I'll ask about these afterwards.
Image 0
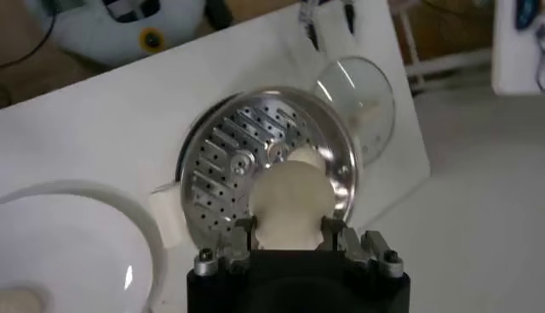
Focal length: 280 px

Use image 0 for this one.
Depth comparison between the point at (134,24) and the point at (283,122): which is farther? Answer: point at (134,24)
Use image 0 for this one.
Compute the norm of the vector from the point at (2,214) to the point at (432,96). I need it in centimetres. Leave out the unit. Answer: 189.1
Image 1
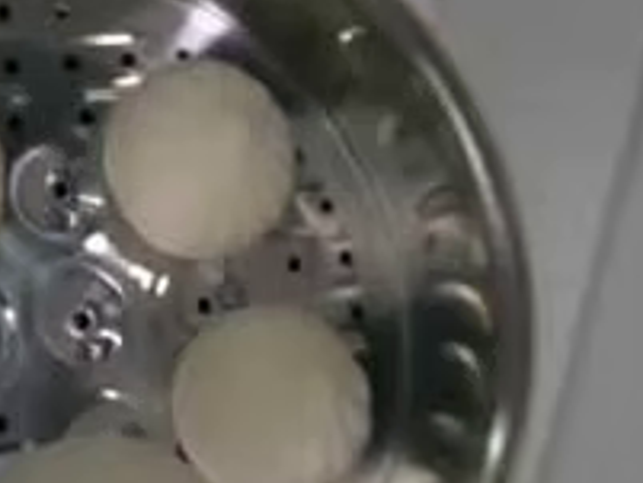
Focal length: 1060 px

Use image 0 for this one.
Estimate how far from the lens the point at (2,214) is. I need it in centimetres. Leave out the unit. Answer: 44.5
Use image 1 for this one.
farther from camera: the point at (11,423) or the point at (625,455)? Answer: point at (625,455)
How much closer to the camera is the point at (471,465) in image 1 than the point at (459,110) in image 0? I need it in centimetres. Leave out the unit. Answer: 88.2
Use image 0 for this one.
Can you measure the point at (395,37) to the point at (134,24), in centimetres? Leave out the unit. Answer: 85.0
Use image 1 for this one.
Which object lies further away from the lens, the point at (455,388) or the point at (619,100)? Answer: point at (619,100)
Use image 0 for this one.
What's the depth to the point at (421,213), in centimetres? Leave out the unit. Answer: 74.2
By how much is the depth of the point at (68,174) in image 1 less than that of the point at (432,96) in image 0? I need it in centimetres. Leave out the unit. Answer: 125.3
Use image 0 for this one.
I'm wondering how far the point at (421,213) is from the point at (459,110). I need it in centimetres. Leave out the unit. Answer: 79.1
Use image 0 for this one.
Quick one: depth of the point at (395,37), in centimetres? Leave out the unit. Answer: 79.8
